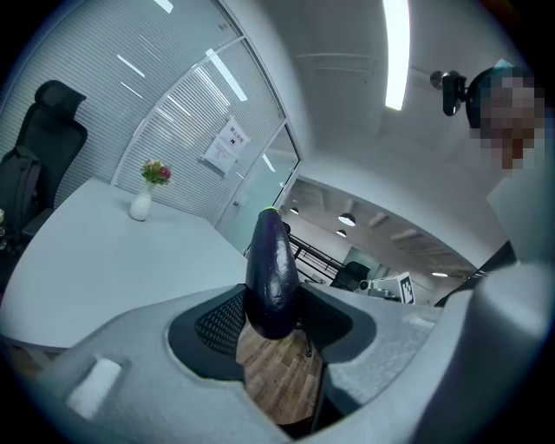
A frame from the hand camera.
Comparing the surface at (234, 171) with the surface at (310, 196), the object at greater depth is the surface at (310, 196).
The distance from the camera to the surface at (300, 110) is 1.63 m.
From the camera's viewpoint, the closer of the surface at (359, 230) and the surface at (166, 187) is the surface at (166, 187).
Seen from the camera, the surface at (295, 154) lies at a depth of 2.24 m.
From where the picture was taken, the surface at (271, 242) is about 0.12 m away.
